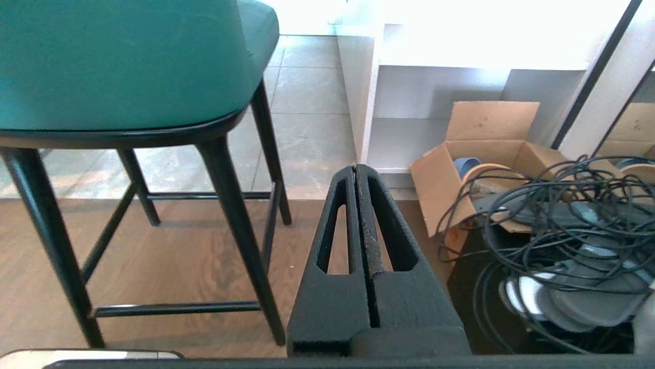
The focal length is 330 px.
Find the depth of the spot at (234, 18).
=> 33.9 cm.
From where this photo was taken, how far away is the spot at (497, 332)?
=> 56.6 cm.
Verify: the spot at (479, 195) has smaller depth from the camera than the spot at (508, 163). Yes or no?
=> Yes.
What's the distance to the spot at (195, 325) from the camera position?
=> 76.3 cm.
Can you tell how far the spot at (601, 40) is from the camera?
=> 80.6 cm.
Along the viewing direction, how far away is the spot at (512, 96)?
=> 117.5 cm.
